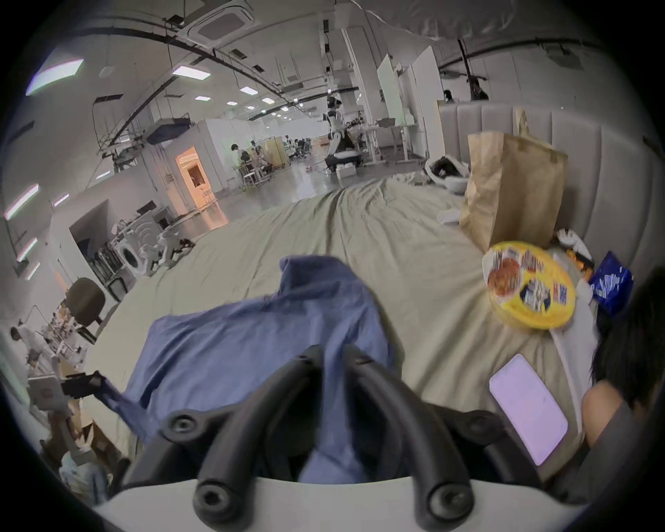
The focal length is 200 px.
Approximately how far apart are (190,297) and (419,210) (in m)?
0.757

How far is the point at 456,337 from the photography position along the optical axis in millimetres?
239

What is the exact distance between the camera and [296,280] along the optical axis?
15.24 inches

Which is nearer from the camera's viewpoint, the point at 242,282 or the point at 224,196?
the point at 242,282

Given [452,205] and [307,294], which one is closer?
[307,294]

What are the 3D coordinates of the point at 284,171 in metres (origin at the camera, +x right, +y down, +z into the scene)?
(-1.519, -2.959, 5.610)

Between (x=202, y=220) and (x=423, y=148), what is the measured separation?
512.5 cm

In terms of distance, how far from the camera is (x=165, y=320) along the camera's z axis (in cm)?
43.9

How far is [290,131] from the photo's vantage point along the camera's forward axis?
577.7cm

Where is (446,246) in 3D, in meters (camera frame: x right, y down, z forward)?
(0.256, -0.044, 0.396)

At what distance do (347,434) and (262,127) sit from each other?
7.920 m

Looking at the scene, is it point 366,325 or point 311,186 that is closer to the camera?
point 366,325

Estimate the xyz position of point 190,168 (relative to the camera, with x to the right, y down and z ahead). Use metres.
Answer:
(-5.194, -3.574, 5.384)

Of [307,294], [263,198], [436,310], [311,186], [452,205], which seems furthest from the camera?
[263,198]

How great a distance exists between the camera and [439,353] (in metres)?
0.230

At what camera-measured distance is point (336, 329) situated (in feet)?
0.977

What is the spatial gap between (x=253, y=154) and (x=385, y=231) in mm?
6522

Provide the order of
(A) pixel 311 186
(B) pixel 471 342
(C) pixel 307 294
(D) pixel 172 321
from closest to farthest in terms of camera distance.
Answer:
(B) pixel 471 342 < (C) pixel 307 294 < (D) pixel 172 321 < (A) pixel 311 186

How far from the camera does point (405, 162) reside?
315.7cm

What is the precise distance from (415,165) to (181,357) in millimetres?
3712

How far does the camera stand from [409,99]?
8.339ft

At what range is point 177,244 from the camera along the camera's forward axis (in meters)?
0.860

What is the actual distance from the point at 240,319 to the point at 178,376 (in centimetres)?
19.5
